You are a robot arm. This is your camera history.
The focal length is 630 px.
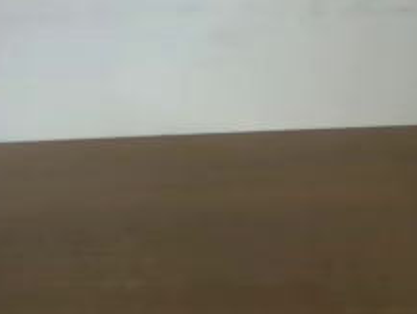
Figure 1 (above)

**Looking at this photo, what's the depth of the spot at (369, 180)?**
Roughly 0.519 metres.

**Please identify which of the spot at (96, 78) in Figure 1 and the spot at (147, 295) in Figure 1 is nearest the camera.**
That's the spot at (147, 295) in Figure 1.

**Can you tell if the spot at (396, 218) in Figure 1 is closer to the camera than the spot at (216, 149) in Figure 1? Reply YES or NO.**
YES

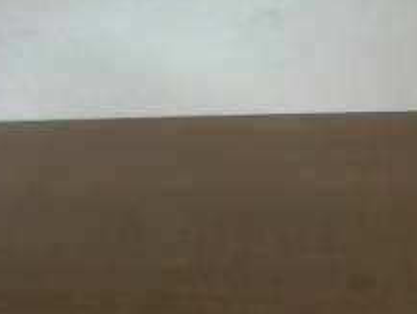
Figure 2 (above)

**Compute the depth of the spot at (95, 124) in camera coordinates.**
That's 0.665 metres.

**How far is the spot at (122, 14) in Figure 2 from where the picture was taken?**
0.622 metres, roughly.

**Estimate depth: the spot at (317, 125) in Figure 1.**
I'd say 0.627 metres.

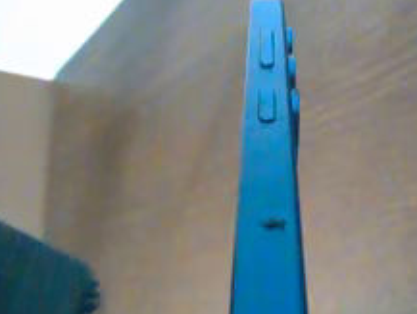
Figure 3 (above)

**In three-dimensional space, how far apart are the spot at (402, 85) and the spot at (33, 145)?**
Close to 0.779 metres.

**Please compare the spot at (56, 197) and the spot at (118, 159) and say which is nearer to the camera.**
Closer: the spot at (118, 159)

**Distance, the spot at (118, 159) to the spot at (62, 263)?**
About 0.617 metres.

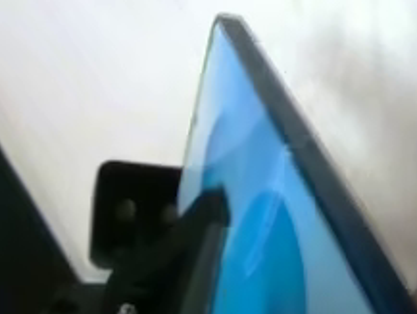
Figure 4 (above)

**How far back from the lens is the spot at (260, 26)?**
0.444 metres, roughly.

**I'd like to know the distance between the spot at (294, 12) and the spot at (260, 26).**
It comes to 0.026 metres.

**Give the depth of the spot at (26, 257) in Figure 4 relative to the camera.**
Roughly 1.184 metres.

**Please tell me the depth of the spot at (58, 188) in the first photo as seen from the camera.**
It's about 0.574 metres away.

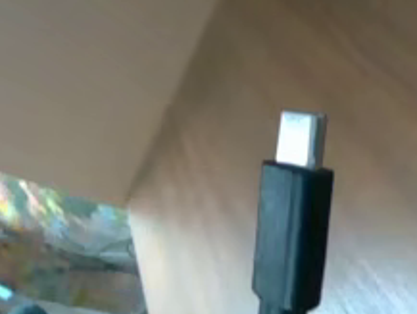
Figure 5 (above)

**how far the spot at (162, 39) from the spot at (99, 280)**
The distance is about 2.010 metres.

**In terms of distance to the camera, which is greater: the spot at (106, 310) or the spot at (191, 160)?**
That would be the spot at (106, 310).

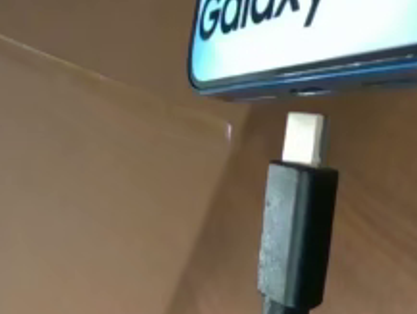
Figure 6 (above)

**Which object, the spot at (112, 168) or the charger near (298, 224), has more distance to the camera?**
Looks like the spot at (112, 168).

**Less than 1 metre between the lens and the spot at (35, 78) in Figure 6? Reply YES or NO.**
YES

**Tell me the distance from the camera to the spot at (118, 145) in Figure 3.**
It's 0.733 metres away.

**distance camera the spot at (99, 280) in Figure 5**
2.700 metres.

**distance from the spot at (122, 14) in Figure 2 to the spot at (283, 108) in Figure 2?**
The distance is about 0.180 metres.

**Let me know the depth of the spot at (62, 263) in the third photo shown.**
That's 0.108 metres.

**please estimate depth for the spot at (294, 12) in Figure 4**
About 0.440 metres from the camera.

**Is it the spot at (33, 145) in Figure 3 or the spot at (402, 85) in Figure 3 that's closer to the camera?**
That's the spot at (402, 85) in Figure 3.

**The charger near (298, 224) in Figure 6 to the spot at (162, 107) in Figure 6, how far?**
About 0.766 metres, straight-line.

